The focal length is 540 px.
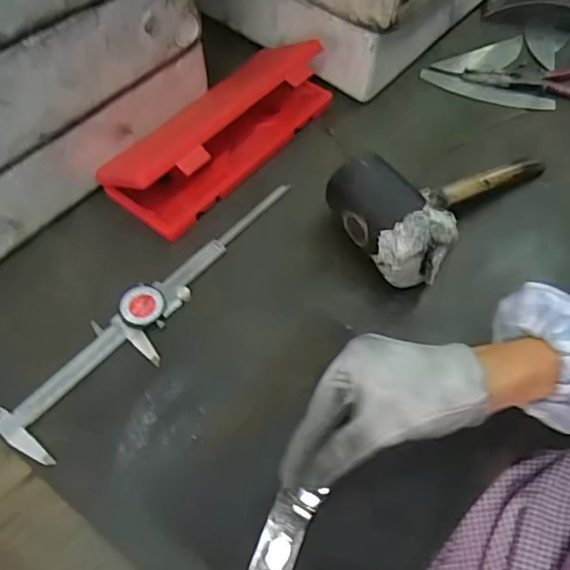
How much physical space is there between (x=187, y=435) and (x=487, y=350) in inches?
9.13

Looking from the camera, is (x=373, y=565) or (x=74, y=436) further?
(x=74, y=436)

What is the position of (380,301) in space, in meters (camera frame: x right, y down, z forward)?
(0.085, 0.015, 0.480)

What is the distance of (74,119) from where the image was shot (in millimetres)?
460

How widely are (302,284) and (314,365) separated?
0.080 m

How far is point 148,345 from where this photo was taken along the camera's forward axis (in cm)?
45.6

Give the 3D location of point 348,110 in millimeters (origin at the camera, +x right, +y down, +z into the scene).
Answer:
(72, -198, 602)

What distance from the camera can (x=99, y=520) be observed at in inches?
15.34

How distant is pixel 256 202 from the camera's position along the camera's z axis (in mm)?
540

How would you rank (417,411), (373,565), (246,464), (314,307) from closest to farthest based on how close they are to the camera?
(417,411)
(373,565)
(246,464)
(314,307)

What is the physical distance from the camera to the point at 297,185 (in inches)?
21.76

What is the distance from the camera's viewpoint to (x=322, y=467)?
0.312 m

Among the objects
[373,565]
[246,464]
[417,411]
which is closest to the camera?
[417,411]

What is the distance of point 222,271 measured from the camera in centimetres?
49.4

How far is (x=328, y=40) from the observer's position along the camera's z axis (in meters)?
0.575

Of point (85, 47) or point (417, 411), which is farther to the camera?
point (85, 47)

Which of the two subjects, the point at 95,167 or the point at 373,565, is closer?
the point at 373,565

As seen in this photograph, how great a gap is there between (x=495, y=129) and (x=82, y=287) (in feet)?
1.559

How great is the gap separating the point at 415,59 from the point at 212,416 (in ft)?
1.598

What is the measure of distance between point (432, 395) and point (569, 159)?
0.420m

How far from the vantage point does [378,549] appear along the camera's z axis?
375 millimetres

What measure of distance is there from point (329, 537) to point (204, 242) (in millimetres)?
272

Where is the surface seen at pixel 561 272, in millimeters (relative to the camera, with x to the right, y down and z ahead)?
(255, -12, 491)
